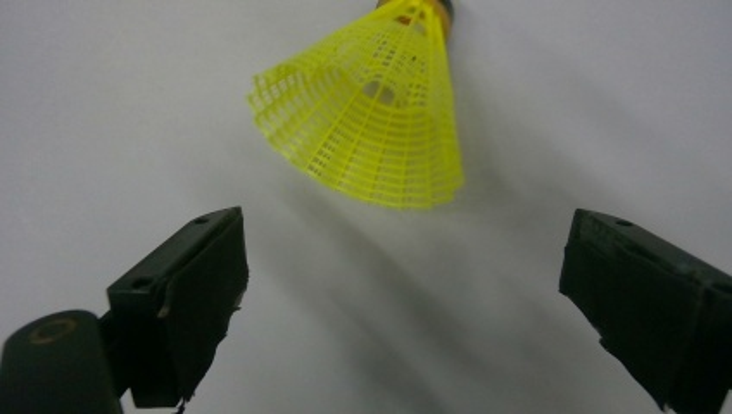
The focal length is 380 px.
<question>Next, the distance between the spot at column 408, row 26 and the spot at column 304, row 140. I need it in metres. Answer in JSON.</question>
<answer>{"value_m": 0.053}</answer>
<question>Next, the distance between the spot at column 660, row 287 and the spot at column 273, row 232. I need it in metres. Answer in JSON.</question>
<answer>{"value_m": 0.113}</answer>
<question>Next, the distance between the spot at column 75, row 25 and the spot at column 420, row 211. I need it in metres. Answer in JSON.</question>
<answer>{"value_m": 0.161}</answer>
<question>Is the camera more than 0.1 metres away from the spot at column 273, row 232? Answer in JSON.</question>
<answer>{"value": true}</answer>
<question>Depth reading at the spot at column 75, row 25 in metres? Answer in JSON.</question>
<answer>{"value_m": 0.154}</answer>
